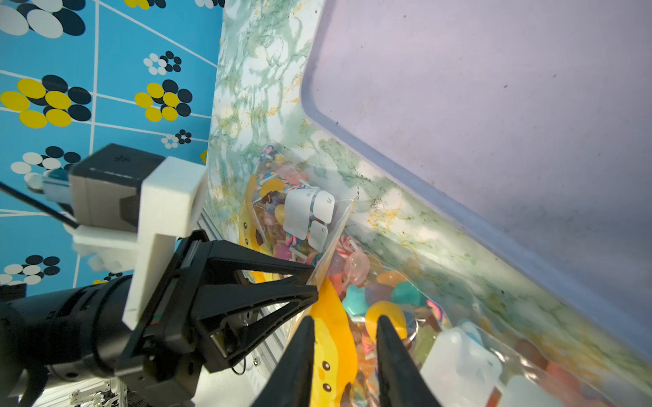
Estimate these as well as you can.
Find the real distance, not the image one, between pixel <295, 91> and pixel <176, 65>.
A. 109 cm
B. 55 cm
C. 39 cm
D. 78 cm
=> C. 39 cm
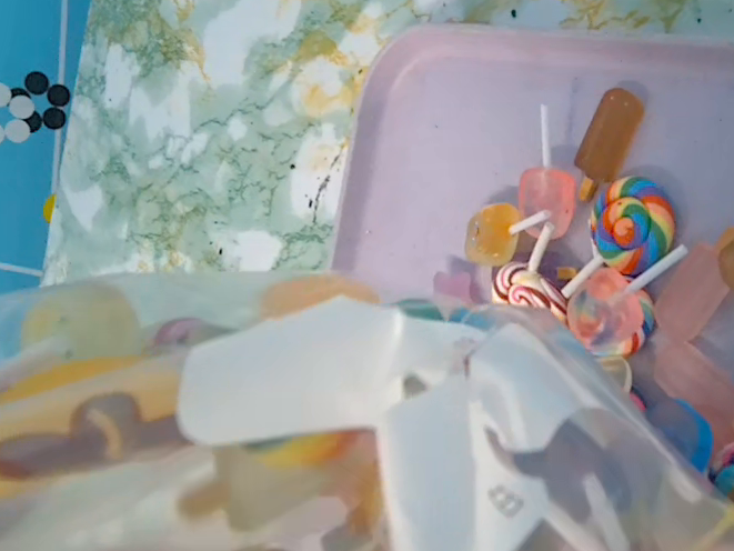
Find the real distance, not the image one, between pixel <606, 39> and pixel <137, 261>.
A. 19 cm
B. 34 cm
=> B. 34 cm
